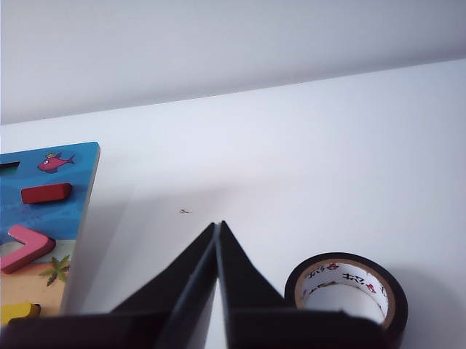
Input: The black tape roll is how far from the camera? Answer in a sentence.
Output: The photo places the black tape roll at a depth of 0.197 m.
